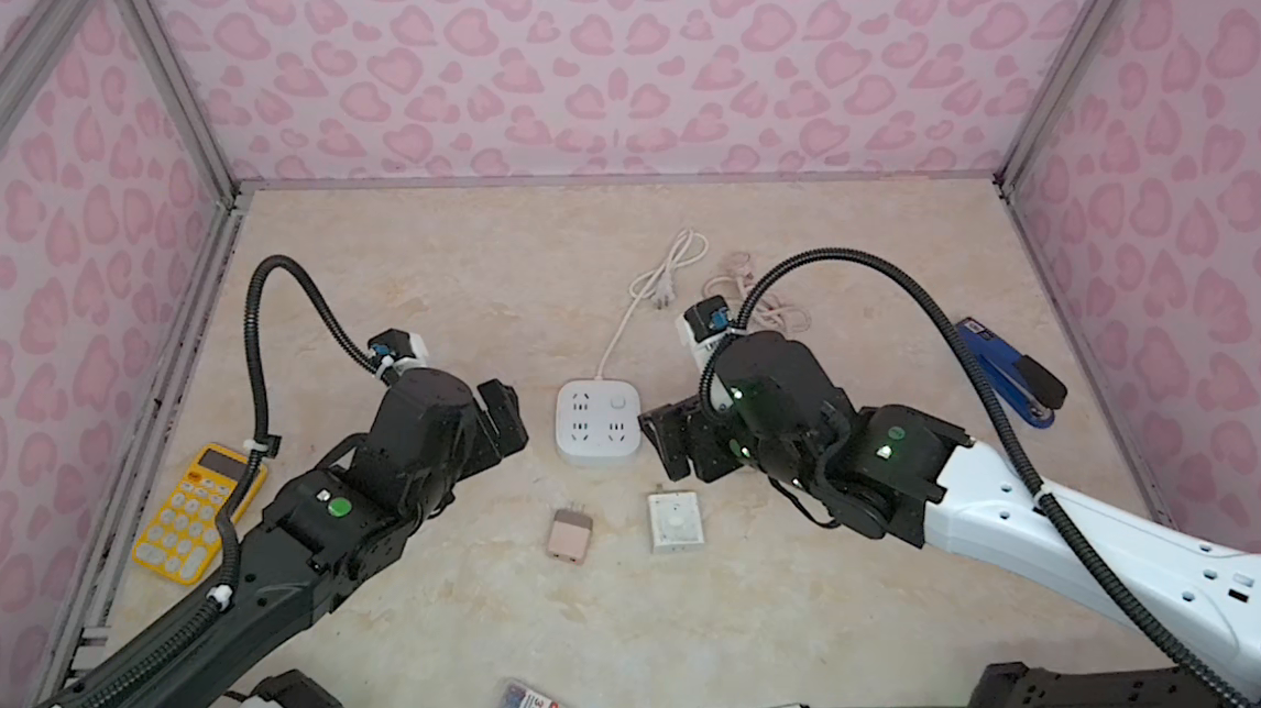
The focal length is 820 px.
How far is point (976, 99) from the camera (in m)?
1.162
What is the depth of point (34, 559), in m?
0.856
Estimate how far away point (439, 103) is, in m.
1.157
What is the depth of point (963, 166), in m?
1.253
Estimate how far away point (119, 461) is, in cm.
100.6
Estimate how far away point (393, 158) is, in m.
1.241
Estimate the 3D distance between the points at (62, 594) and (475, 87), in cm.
77.2
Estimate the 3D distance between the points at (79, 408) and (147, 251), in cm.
23.0
